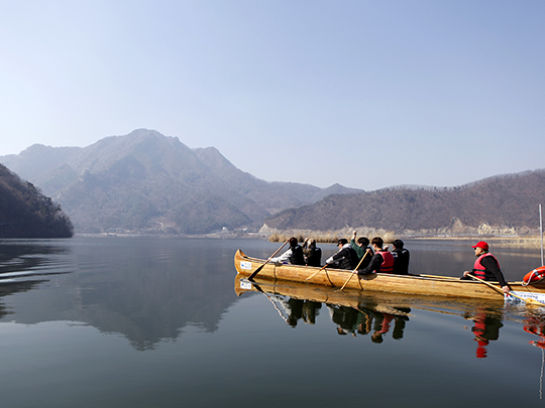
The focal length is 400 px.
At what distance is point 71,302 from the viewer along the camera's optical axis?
12123 mm

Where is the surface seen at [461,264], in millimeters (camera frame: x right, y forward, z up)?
(13376, 28582, -4304)

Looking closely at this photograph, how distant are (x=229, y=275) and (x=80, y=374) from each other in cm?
1487

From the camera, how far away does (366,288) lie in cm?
1381

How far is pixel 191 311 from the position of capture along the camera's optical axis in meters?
11.3

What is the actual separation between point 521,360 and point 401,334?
7.48 ft

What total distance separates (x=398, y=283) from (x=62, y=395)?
34.4 feet

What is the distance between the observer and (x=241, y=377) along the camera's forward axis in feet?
19.7

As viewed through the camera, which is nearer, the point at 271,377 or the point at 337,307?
the point at 271,377

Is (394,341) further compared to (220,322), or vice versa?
(220,322)

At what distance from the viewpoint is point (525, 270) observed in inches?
901

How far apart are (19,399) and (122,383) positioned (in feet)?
4.21

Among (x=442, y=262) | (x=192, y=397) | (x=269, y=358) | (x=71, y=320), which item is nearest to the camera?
(x=192, y=397)

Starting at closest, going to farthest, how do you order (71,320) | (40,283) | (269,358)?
(269,358)
(71,320)
(40,283)

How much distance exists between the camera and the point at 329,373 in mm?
6219

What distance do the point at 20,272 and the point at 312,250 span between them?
48.1ft

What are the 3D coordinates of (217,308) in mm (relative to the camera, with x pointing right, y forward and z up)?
(-1629, 11722, -3107)

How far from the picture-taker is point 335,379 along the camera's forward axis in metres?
5.97

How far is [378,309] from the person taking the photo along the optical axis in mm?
11093

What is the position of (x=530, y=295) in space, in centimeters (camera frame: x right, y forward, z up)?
(719, 1133, -257)

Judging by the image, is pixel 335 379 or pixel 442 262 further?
pixel 442 262

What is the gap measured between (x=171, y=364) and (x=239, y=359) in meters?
1.17

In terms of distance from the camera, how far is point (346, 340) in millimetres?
8136
